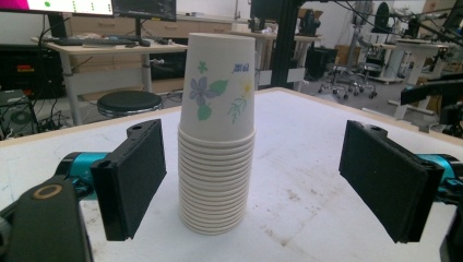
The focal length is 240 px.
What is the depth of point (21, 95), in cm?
137.8
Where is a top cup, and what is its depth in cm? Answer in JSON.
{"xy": [217, 102], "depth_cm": 18.1}
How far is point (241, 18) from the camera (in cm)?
349.0
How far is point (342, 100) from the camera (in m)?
3.004
